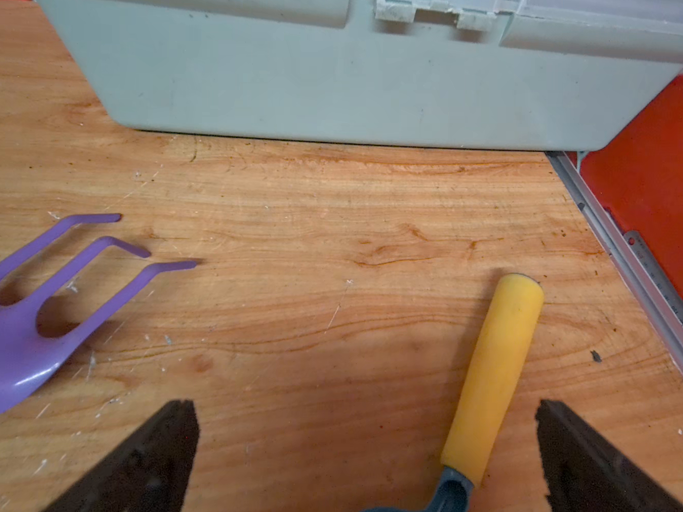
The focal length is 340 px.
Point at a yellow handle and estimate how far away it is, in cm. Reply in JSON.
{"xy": [510, 318], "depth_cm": 18.1}
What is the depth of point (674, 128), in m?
0.285
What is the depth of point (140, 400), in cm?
15.1
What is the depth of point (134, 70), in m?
0.206
